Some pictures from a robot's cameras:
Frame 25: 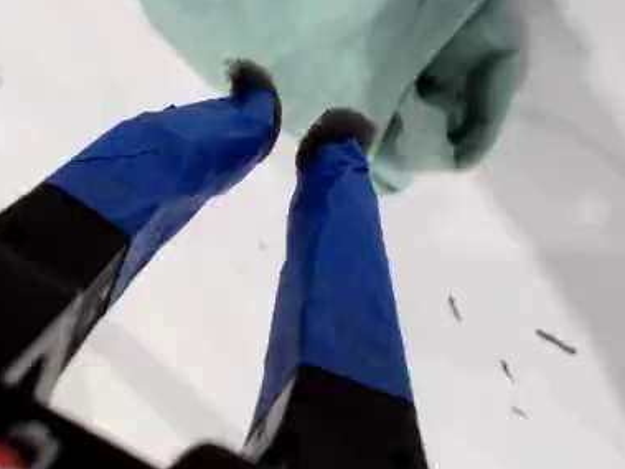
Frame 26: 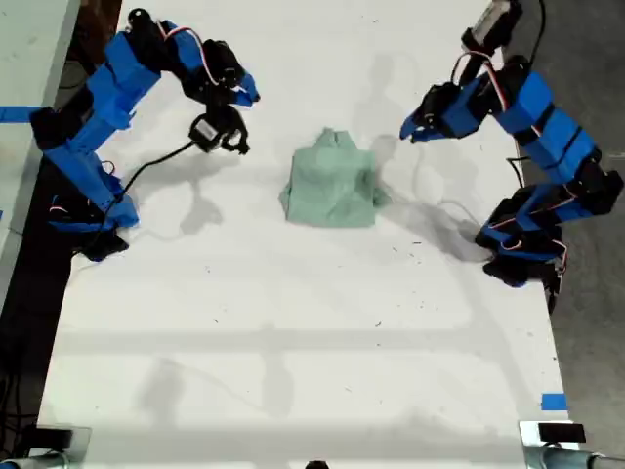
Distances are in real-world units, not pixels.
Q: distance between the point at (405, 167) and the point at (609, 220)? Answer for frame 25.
87 millimetres
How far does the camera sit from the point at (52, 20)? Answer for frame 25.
505 millimetres
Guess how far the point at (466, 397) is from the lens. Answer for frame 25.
366 millimetres
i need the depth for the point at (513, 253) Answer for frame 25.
341 millimetres
